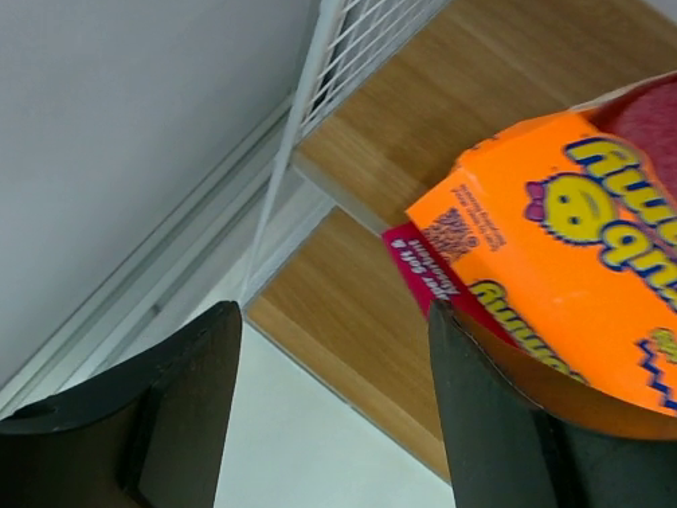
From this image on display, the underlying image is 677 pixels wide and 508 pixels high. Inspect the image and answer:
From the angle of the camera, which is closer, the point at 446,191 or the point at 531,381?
the point at 531,381

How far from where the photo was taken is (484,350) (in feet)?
0.341

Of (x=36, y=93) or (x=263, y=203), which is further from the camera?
(x=263, y=203)

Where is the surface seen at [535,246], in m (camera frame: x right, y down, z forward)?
(0.054, -0.002, 0.144)

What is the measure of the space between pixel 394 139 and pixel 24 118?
157mm

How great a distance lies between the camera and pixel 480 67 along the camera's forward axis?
20.9cm

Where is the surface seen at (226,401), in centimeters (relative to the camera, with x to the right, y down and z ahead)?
(-2.9, 3.7, 13.3)

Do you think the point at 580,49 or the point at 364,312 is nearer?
the point at 580,49

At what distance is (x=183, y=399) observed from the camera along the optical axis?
0.318ft

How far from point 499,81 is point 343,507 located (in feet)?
0.999

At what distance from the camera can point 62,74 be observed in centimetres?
22.0

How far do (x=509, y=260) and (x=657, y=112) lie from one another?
6.7 centimetres

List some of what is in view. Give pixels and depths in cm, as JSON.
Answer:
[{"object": "pack", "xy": [605, 260], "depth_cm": 14.0}]

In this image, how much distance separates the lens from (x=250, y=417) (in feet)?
1.246

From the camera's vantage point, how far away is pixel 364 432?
0.395 metres

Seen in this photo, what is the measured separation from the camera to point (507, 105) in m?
0.205

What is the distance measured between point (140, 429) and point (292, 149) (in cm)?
12.1

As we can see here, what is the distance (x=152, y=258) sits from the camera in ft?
1.363
